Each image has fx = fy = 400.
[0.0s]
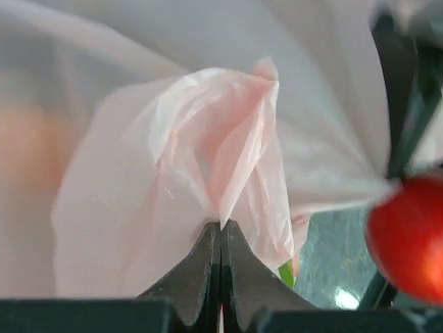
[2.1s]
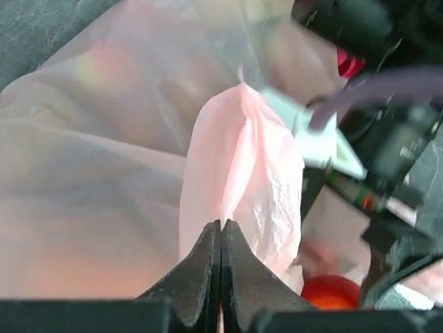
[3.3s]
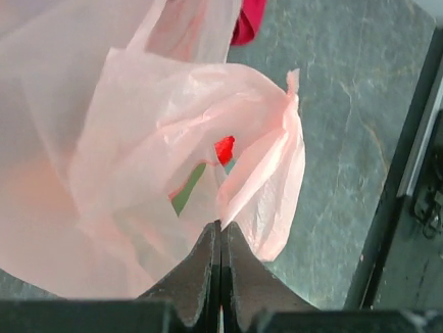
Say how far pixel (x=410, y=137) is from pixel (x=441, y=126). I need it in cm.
5.5

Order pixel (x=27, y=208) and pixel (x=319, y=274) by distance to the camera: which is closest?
pixel (x=27, y=208)

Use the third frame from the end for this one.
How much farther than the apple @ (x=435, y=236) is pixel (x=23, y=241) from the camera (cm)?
8.9

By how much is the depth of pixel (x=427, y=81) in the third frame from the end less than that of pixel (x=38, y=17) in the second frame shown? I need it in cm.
12.9

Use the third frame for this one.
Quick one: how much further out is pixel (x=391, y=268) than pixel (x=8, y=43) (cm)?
10.8

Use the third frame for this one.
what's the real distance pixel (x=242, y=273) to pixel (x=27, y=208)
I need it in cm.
32.7

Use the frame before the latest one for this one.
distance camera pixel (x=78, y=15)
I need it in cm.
32.9

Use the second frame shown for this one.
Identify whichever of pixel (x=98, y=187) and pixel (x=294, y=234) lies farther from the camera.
pixel (x=98, y=187)

